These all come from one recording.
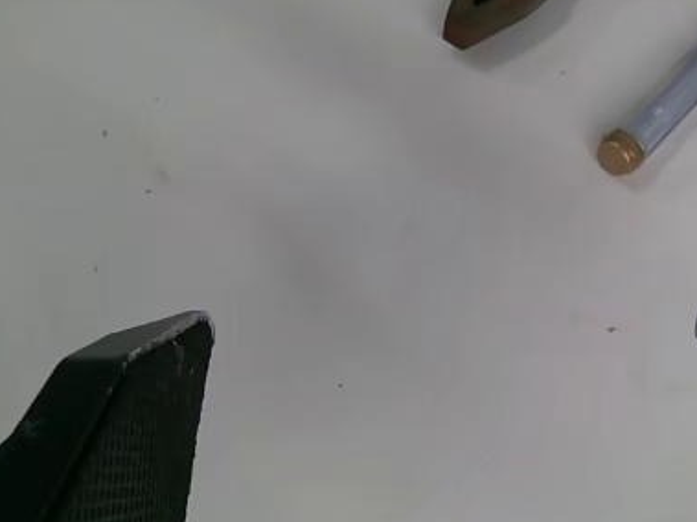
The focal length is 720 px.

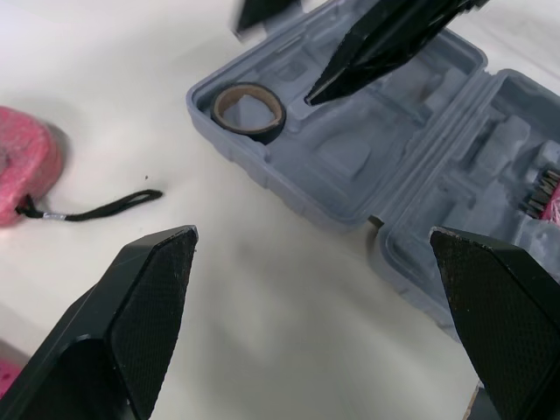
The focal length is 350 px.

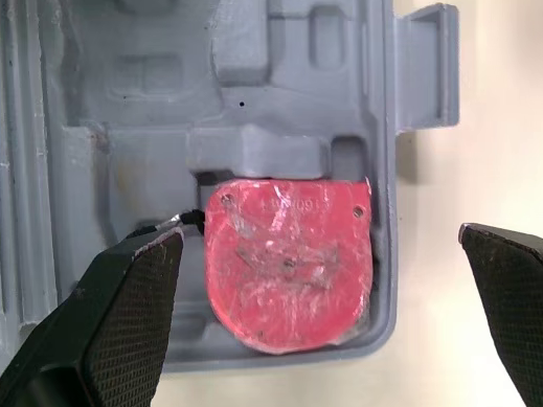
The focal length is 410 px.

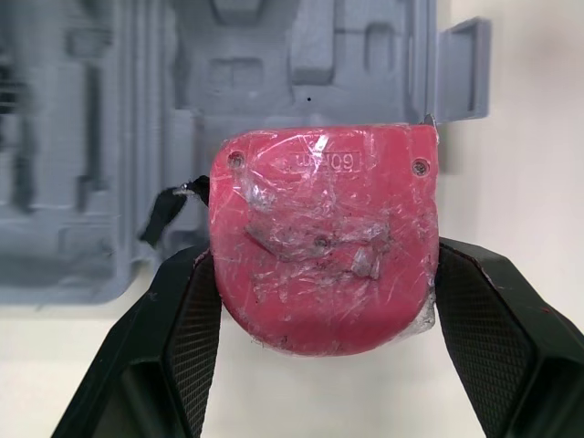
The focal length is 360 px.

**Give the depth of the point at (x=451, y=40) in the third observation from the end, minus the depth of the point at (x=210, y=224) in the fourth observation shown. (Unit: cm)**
18 cm

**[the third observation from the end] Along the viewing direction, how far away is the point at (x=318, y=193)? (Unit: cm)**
approximately 18 cm

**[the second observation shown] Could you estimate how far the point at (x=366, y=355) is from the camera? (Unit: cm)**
approximately 16 cm

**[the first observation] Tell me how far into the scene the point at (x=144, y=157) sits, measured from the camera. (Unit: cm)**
approximately 21 cm

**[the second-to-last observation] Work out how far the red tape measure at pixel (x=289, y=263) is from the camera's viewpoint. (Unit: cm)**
approximately 13 cm

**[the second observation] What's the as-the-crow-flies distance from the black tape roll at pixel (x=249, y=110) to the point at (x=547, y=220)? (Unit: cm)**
approximately 18 cm

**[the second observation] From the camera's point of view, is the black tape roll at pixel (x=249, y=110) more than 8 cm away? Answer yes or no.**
yes

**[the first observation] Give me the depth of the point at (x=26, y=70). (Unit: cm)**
approximately 22 cm

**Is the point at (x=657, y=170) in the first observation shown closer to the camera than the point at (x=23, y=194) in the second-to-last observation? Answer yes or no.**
no

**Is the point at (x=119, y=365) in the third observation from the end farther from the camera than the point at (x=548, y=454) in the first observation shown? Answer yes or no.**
no

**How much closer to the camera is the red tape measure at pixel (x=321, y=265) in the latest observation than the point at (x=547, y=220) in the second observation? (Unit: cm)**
11 cm

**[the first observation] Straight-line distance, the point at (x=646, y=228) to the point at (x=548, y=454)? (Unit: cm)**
approximately 7 cm

